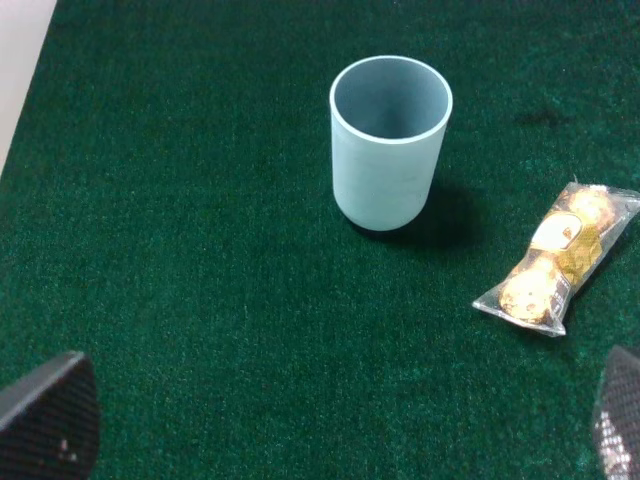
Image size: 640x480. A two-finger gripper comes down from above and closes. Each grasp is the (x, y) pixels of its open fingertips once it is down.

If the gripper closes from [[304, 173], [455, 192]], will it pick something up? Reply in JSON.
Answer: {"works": false, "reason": "slips"}

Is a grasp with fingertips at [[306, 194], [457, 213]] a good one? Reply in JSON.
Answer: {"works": false, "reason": "misses"}

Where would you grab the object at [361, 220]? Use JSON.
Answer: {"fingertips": [[314, 122], [458, 138]]}

